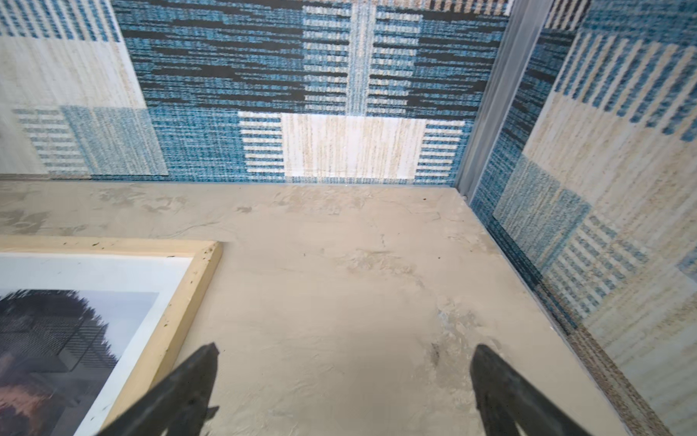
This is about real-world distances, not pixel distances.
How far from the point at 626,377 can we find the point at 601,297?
7.2 cm

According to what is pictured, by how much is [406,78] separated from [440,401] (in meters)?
0.408

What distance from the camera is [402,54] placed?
0.400m

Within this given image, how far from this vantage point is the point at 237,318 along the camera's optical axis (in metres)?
0.265

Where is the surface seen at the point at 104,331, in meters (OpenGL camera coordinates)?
(-0.234, -0.102, -0.244)

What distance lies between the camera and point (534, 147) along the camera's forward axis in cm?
37.5

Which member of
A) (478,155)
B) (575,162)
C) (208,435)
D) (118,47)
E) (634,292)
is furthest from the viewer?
(478,155)

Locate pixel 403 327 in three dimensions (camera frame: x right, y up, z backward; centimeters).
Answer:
(5.8, -10.8, -27.5)

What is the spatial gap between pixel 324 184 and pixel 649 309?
17.43 inches

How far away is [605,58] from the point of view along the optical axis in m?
0.281

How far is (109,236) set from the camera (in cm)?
33.6

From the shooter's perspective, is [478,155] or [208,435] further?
[478,155]

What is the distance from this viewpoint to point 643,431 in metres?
0.254

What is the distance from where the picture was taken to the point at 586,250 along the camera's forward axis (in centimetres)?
30.6

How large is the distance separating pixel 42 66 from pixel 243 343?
48.3 cm

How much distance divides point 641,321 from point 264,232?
1.388 ft

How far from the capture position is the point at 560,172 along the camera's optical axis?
0.337 m

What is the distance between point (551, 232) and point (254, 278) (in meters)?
0.388

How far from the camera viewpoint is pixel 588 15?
0.298 meters

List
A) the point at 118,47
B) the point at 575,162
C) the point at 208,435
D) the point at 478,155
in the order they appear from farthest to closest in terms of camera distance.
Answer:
the point at 478,155
the point at 118,47
the point at 575,162
the point at 208,435

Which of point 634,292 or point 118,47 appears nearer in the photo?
point 634,292

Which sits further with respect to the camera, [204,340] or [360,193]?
[360,193]

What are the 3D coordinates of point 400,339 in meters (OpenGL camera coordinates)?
(0.052, -0.115, -0.265)
